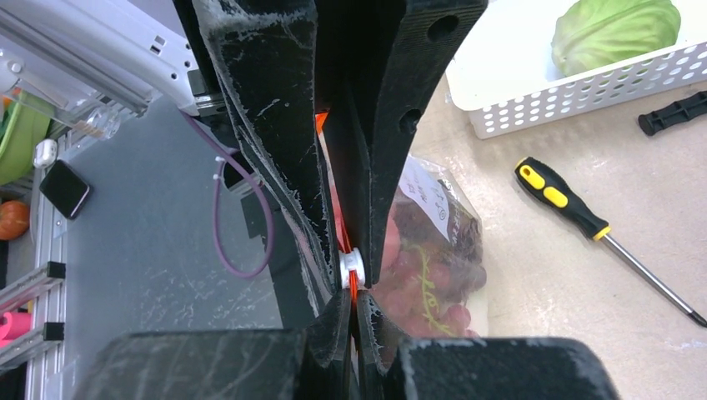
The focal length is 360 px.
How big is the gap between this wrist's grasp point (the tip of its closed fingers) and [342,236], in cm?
2.4

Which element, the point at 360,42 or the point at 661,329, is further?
the point at 661,329

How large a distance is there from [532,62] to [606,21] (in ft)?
0.35

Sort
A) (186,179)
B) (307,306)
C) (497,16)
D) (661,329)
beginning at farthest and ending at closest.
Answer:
(186,179)
(497,16)
(307,306)
(661,329)

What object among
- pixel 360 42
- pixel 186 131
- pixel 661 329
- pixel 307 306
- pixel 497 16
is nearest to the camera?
pixel 360 42

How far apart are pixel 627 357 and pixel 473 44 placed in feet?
1.24

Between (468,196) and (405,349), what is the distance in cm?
38.9

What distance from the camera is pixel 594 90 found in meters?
0.34

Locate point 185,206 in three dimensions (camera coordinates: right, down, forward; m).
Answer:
(-0.274, 0.003, 0.566)

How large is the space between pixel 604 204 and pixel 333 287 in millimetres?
321

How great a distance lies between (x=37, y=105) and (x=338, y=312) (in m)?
0.78

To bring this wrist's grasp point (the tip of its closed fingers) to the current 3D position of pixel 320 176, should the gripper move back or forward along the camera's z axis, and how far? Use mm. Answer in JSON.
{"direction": "back", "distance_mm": 34}

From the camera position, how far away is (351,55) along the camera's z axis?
105 mm

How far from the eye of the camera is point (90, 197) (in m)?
0.68

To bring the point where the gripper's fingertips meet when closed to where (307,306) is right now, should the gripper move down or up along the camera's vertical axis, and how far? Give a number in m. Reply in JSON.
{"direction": "down", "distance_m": 0.085}

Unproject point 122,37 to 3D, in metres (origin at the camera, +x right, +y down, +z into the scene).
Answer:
(-0.218, -0.153, 0.328)

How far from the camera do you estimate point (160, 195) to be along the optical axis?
1.963ft

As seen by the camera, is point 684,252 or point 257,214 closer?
point 684,252

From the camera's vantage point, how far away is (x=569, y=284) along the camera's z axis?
0.34m

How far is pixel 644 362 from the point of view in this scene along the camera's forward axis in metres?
0.30

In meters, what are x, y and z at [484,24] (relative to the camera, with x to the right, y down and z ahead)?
(0.161, -0.232, 0.463)

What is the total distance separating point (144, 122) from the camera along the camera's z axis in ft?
2.24

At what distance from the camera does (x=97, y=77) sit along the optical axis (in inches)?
24.98

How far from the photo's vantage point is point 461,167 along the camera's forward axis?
1.369 ft

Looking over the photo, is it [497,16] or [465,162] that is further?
[497,16]

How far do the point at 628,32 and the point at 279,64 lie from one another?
35.9cm

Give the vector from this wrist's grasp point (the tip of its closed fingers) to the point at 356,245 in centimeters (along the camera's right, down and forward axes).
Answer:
(0.1, -1.9, 0.3)
